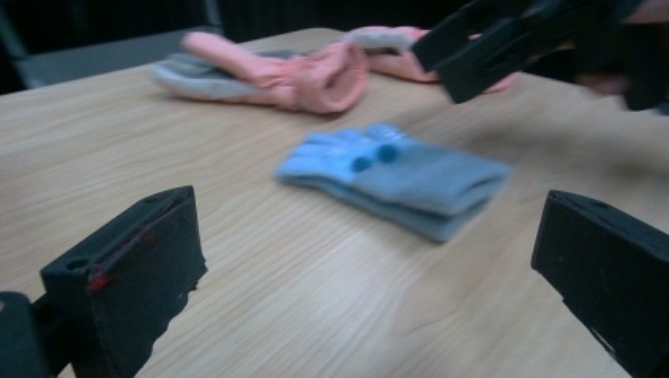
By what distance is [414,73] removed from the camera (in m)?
0.37

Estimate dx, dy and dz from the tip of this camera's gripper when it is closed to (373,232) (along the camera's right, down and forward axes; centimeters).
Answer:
(1.2, 1.7, 8.1)

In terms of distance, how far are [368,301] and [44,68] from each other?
59.76 inches

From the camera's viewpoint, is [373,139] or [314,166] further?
[373,139]

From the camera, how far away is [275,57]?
1.119 ft

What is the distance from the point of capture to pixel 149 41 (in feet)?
4.71

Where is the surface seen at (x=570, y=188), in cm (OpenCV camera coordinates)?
(15.5, -0.1, 22.4)

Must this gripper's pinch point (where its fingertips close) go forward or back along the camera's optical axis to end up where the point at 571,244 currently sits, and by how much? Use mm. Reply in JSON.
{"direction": "back", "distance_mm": 36}

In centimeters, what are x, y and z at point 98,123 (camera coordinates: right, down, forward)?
(-21.8, -6.1, 31.4)

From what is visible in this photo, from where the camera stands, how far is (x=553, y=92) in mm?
356

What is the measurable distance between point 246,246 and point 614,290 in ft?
0.52

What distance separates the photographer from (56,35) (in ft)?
3.90

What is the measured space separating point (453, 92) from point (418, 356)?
13.6 centimetres

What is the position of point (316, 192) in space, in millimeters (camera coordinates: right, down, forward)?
(-12, 2, 224)

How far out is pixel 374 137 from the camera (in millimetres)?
253

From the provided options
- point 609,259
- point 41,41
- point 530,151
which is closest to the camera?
point 609,259

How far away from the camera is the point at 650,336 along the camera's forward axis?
62mm

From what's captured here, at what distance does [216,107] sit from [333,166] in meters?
0.17

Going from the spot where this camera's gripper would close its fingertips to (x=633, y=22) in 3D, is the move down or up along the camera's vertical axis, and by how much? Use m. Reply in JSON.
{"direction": "up", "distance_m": 0.096}

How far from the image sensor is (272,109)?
1.083 feet

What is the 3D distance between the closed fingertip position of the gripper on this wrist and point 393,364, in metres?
0.07

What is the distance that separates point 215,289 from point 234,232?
0.04m

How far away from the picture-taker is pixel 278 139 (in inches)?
11.11

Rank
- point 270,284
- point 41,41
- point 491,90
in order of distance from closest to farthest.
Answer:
point 270,284 < point 491,90 < point 41,41

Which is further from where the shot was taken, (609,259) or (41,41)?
(41,41)

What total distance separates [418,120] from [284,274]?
0.20 m

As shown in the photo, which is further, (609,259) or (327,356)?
(327,356)
